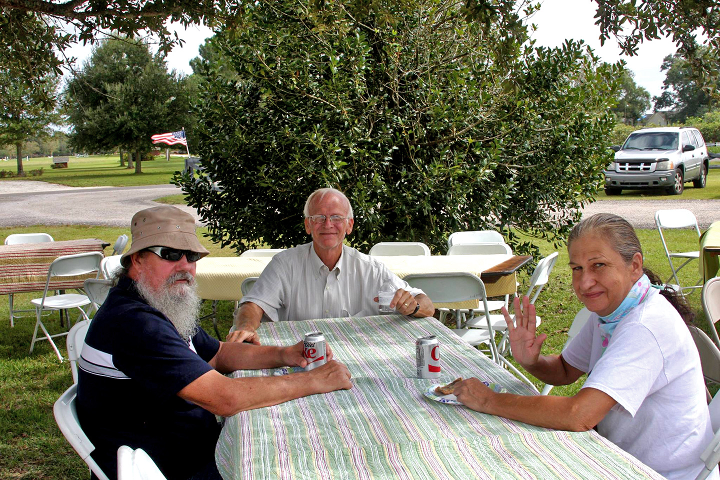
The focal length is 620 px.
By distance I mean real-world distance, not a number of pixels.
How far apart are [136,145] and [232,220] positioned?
113ft

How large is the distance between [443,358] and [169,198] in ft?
68.8

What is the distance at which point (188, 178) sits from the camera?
24.7ft

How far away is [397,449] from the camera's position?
1.73m

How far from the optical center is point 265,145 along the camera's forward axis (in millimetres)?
7078

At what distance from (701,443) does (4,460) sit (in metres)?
4.01

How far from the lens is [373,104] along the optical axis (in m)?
7.13

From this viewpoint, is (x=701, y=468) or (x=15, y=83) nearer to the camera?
(x=701, y=468)

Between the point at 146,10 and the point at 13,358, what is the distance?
12.8ft

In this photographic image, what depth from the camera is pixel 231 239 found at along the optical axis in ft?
25.2

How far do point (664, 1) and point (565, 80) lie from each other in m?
4.70

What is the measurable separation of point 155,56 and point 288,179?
1.91 meters

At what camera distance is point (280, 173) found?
694cm

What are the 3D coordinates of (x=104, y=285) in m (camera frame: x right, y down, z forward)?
(-1.85, 0.33, 4.54)

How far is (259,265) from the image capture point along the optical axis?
18.3 ft

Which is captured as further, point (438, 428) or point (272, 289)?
point (272, 289)

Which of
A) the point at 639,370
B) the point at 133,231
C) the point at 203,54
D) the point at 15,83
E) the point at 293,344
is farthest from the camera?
the point at 203,54

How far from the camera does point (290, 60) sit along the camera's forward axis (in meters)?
6.91

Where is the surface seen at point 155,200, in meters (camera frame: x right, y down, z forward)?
(-7.09, -1.36, 21.66)

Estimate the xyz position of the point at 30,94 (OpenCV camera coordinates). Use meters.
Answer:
(-2.85, -1.26, 5.40)

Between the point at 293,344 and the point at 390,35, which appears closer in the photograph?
the point at 293,344

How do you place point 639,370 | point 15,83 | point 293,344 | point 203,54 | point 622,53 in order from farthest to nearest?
point 203,54 → point 15,83 → point 622,53 → point 293,344 → point 639,370

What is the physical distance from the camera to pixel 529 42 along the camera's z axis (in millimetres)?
7605
